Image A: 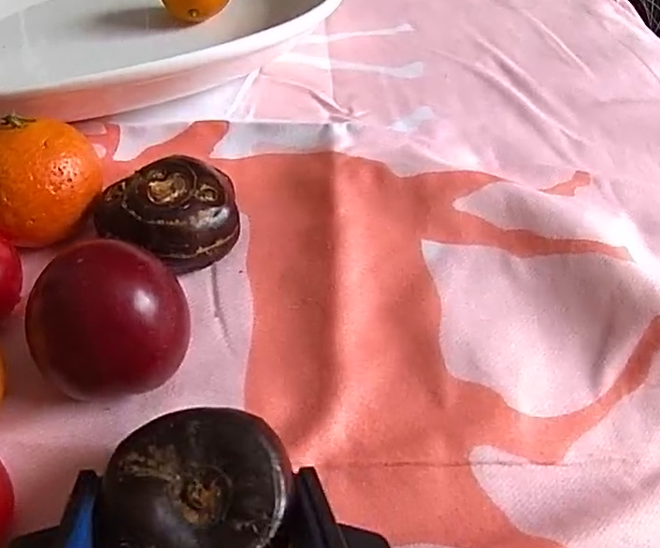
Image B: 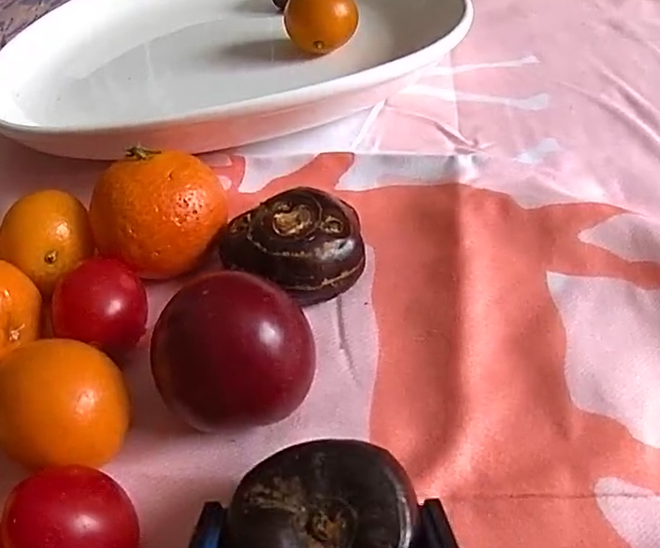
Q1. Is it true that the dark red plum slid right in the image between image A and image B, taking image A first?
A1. yes

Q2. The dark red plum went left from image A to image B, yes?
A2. no

